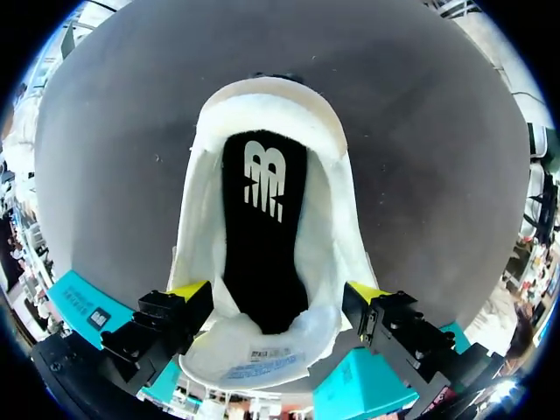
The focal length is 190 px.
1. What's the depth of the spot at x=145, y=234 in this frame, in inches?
7.7
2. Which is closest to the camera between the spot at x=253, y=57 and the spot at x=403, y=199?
spot at x=253, y=57
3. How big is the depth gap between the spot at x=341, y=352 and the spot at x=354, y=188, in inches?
3.7
